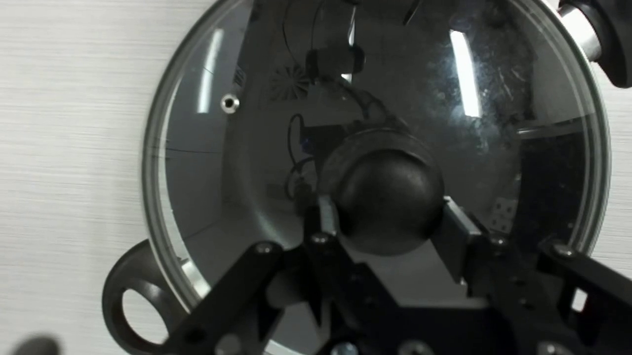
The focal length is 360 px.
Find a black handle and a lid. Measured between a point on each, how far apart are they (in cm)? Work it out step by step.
Black handle: pixel (135, 275), depth ≈ 23.4 cm
Lid: pixel (297, 74), depth ≈ 20.2 cm
Offset in the image plane ≈ 16.1 cm
Depth offset = 23.4 - 20.2 = 3.2 cm
Distance = sqrt(offset in the image plane^2 + depth offset^2) = sqrt(16.1^2 + 3.2^2) = 16.4 cm
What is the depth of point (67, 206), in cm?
34.9
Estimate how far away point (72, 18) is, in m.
0.317
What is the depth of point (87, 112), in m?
0.330
